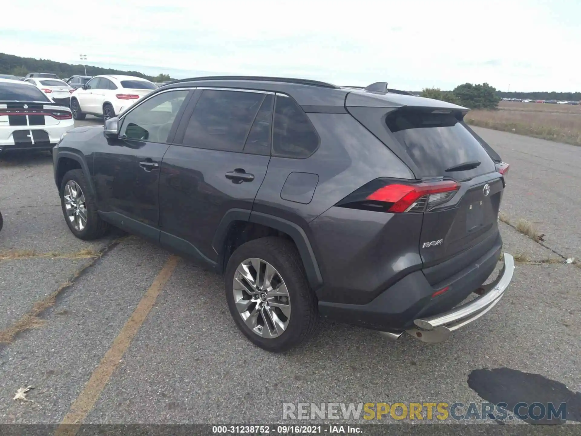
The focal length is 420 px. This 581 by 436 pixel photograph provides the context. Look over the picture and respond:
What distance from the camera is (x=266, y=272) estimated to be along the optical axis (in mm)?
2955

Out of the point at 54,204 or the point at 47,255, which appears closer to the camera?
the point at 47,255

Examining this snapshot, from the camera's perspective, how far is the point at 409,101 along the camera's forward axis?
2.77 m

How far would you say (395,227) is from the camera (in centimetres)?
238

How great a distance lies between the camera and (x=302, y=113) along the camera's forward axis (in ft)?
9.52

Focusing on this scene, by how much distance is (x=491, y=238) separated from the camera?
3156mm

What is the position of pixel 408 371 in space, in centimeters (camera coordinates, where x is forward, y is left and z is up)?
(297, -83, -108)

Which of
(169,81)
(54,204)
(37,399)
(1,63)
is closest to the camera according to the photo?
(37,399)

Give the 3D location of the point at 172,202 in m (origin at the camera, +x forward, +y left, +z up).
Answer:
(3.54, 0.99, 0.13)

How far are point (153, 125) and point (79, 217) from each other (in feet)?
5.46

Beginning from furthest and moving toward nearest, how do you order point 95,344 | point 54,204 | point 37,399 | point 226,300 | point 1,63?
point 1,63
point 54,204
point 226,300
point 95,344
point 37,399

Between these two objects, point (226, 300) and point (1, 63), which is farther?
point (1, 63)

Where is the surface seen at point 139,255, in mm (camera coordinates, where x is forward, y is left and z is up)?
(4625, 1661, -406)

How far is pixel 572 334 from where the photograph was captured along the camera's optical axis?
3486 millimetres

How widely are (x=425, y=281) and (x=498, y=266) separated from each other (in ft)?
8.24

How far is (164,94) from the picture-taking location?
4.04 meters

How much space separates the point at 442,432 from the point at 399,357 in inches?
27.7

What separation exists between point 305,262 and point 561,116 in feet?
149

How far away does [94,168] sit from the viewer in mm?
4414

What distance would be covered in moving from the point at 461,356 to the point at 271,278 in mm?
1549

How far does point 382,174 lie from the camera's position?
2.46 m

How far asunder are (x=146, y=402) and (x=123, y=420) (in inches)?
6.4

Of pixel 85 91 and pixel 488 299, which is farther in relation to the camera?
pixel 85 91
